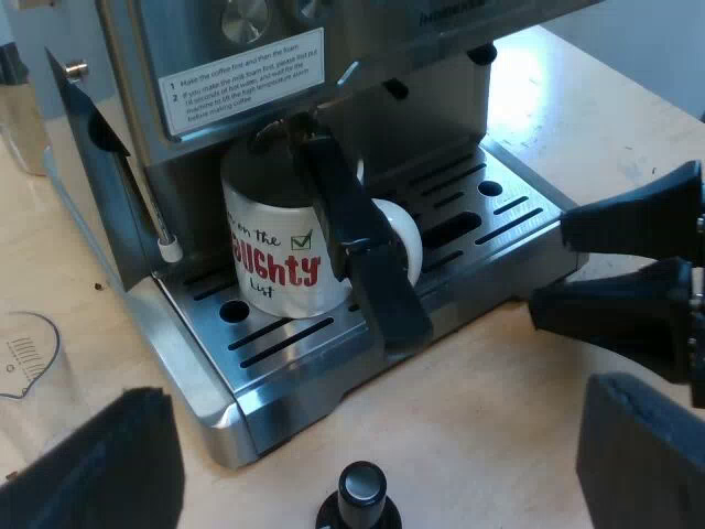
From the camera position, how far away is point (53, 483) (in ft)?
0.277

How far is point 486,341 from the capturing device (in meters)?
0.487

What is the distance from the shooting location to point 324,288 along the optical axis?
40.3 cm

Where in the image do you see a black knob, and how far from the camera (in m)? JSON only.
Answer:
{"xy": [362, 489], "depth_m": 0.338}

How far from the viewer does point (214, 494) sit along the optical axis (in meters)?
0.403

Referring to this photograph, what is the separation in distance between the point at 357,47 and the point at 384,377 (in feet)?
0.808

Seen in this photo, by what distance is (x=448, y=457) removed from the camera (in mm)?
425

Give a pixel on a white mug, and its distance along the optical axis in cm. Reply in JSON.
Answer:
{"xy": [277, 260], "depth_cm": 37.9}

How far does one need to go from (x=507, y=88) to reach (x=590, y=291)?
0.451 metres

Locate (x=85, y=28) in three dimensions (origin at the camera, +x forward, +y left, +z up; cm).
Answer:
(24.5, 10.1, 9.2)

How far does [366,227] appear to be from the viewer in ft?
0.910

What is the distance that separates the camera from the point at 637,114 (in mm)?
685

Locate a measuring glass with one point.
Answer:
[24,356]

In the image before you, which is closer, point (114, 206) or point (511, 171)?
point (114, 206)

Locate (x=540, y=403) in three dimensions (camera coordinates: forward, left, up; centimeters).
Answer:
(45.4, -12.1, -8.3)

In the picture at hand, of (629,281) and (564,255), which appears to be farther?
(564,255)

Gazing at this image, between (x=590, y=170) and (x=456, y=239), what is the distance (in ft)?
0.714

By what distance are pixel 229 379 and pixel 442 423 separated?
144 mm

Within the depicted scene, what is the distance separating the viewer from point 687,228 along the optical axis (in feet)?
1.082

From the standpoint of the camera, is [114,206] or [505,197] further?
[505,197]
